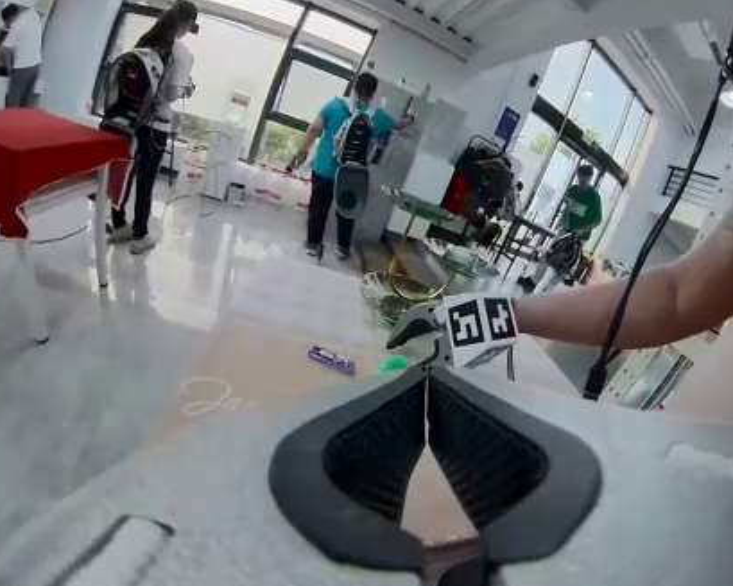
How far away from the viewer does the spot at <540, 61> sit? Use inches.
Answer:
97.4
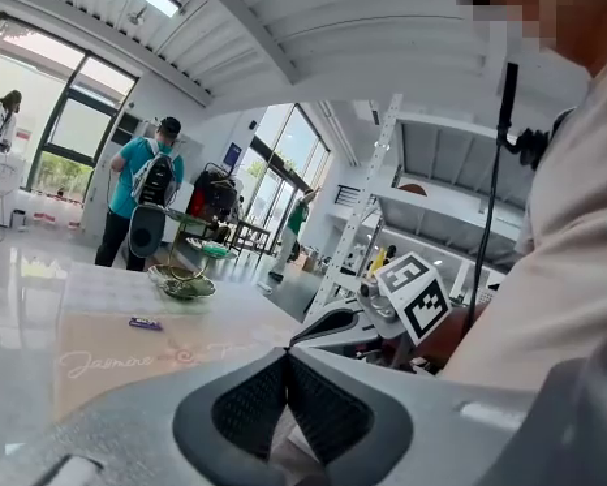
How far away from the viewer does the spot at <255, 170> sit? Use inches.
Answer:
184.1
